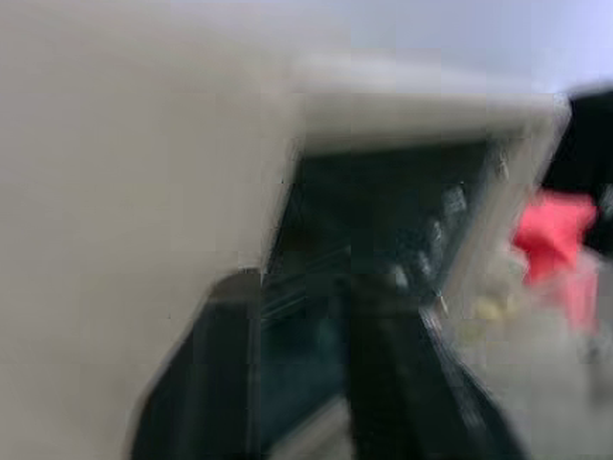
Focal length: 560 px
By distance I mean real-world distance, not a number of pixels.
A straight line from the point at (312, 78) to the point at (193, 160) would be 0.025 m long.
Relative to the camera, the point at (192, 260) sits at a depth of 0.101 m.
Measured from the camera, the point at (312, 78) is 0.097 m away.
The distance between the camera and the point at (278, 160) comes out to 0.092 m.
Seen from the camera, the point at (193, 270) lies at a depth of 0.101 m.
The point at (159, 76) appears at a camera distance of 0.098 m.
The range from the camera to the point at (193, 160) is 0.099 m.
